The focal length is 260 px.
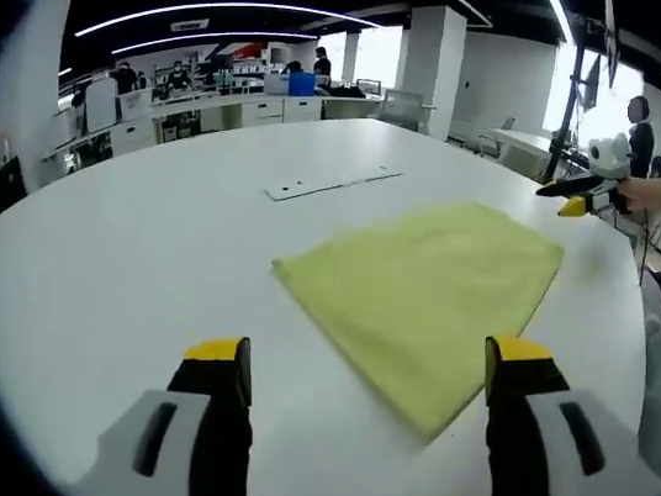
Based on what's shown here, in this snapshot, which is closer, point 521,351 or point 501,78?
point 521,351

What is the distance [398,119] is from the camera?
248.6 cm

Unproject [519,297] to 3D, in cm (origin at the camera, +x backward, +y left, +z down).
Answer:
(-23.2, -20.9, 6.1)

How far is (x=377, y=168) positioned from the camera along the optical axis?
20.67 inches

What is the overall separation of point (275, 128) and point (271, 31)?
629.8 centimetres

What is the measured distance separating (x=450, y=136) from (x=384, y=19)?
2.970 meters

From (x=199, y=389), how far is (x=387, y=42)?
6.029 metres

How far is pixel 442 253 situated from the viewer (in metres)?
0.294

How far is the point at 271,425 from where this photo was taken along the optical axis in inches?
5.56

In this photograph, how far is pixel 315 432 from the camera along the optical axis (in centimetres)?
13.9

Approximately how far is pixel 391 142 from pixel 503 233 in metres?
0.515

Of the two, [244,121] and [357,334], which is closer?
[357,334]

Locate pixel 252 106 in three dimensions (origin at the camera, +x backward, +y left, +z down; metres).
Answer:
(-1.855, 0.682, -1.140)

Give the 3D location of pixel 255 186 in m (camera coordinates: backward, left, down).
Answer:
(-0.427, 0.130, -0.102)

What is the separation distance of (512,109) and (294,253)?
4905mm

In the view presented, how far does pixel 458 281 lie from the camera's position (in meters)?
0.254

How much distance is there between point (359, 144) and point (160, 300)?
623mm

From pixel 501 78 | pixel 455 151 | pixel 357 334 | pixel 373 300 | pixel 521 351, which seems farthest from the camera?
pixel 501 78

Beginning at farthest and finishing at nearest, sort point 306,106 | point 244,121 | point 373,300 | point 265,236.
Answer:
point 306,106 > point 244,121 > point 265,236 > point 373,300

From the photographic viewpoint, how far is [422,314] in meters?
0.220

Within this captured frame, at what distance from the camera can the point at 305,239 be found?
0.311m

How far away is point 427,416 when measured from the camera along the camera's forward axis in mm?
144

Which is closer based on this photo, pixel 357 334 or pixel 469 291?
pixel 357 334
